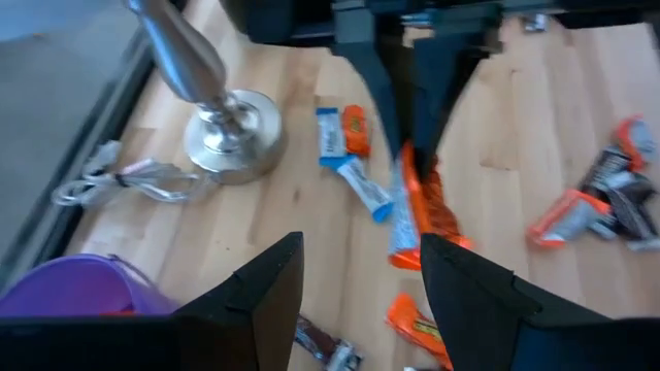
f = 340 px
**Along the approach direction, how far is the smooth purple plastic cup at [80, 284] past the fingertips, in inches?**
6.4 inches

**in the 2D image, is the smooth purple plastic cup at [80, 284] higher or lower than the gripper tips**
lower

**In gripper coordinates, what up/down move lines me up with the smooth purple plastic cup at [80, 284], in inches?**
5.3 inches down

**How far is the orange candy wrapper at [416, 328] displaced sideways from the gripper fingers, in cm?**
6.7 centimetres to the right

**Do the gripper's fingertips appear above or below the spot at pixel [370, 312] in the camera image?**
above

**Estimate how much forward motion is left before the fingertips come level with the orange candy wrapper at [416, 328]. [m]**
0.152 metres

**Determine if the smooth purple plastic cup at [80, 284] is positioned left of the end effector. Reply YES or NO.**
YES

